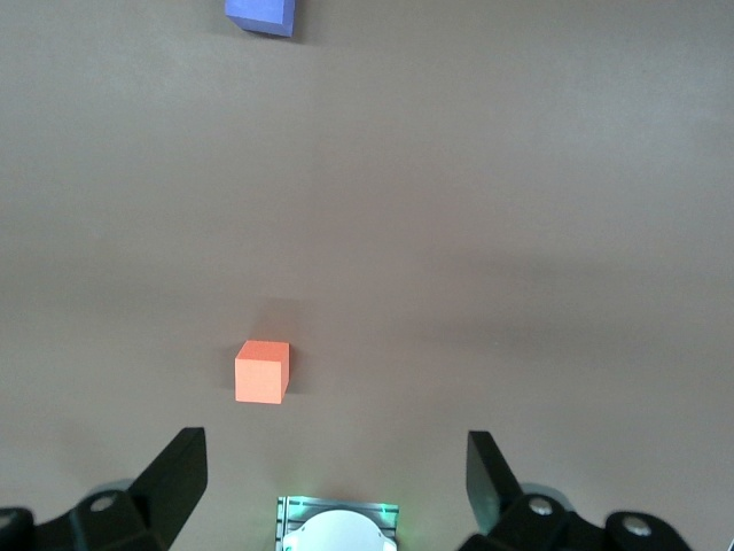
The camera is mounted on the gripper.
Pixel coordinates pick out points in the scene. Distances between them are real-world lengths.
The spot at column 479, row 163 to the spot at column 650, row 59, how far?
Approx. 0.230 m.
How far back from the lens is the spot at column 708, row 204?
Approx. 0.576 m.
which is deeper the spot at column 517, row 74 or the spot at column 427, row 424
The spot at column 427, row 424.
